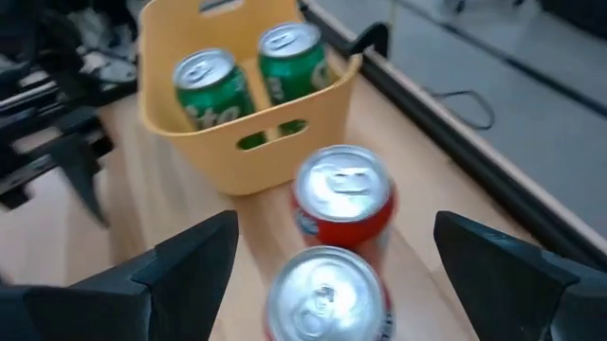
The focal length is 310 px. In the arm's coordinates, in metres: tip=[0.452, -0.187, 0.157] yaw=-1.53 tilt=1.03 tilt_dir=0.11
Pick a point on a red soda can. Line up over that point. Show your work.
Red soda can: at (327, 302)
Where the gripper would land: (343, 264)
Error right in the image ≈ -0.008 m
Error up in the image ≈ -0.016 m
Image right, in the arm's axes = (cos(yaw), sin(yaw)) = (cos(-1.53), sin(-1.53)) = (0.041, -0.999)
Image up, in the arm's axes = (-sin(yaw), cos(yaw)) = (0.999, 0.041)
Move = error right × image right + error up × image up = -0.008 × (0.041, -0.999) + (-0.016) × (0.999, 0.041) = (-0.016, 0.007) m
Target = tip + move = (0.452, -0.187) + (-0.016, 0.007) = (0.436, -0.180) m
Length of the move = √((-0.016)² + 0.007²) = 0.017 m
Lined up already (within 0.02 m)? 0.017 < 0.02, so yes
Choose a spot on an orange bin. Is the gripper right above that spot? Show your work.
Orange bin: at (182, 29)
Where the gripper would land: (343, 264)
Error right in the image ≈ -0.191 m
Error up in the image ≈ 0.351 m
Image right, in the arm's axes = (cos(yaw), sin(yaw)) = (cos(-1.53), sin(-1.53)) = (0.041, -0.999)
Image up, in the arm's axes = (-sin(yaw), cos(yaw)) = (0.999, 0.041)
Move = error right × image right + error up × image up = -0.191 × (0.041, -0.999) + 0.351 × (0.999, 0.041) = (0.343, 0.205) m
Target = tip + move = (0.452, -0.187) + (0.343, 0.205) = (0.795, 0.018) m
Length of the move = √(0.343² + 0.205²) = 0.400 m
Lined up (within 0.02 m)? 0.400 ≥ 0.02, so no
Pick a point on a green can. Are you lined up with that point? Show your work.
Green can: at (294, 69)
Where the gripper would land: (343, 264)
Error right in the image ≈ -0.027 m
Error up in the image ≈ 0.163 m
Image right, in the arm's axes = (cos(yaw), sin(yaw)) = (cos(-1.53), sin(-1.53)) = (0.041, -0.999)
Image up, in the arm's axes = (-sin(yaw), cos(yaw)) = (0.999, 0.041)
Move = error right × image right + error up × image up = -0.027 × (0.041, -0.999) + 0.163 × (0.999, 0.041) = (0.162, 0.034) m
Target = tip + move = (0.452, -0.187) + (0.162, 0.034) = (0.614, -0.153) m
Length of the move = √(0.162² + 0.034²) = 0.166 m
Lined up (within 0.02 m)? 0.166 ≥ 0.02, so no
